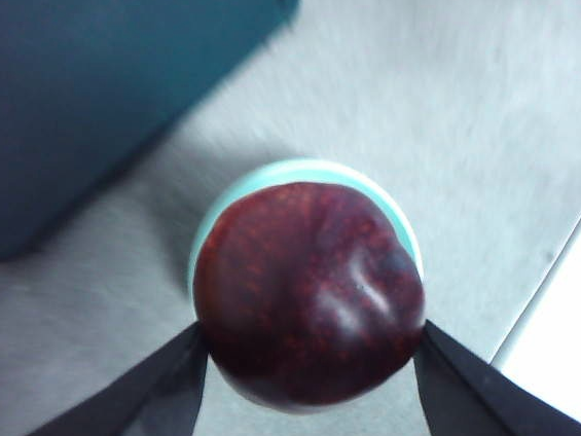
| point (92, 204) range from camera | 280 millimetres |
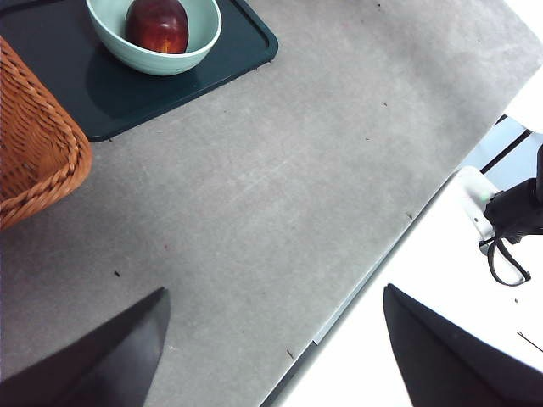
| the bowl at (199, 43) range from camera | 393 millimetres |
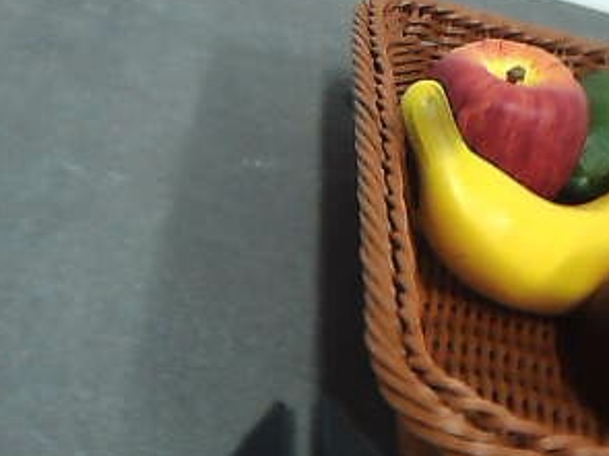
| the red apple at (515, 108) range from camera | 344 millimetres |
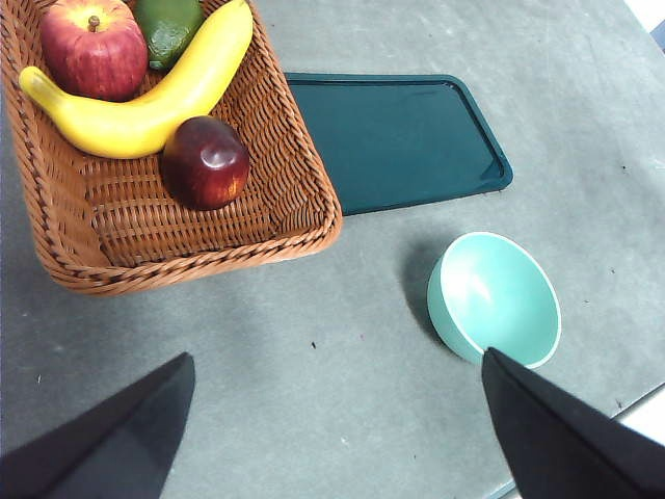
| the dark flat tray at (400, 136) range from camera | 510 millimetres |
